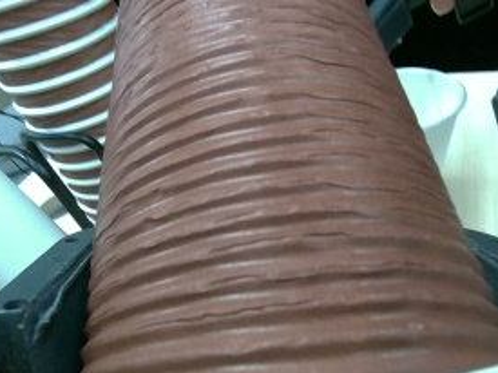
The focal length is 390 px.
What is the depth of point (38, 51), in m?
0.21
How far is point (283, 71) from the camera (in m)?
0.07
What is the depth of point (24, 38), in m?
0.21
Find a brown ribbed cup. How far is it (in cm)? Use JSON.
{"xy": [288, 285], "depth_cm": 5.1}
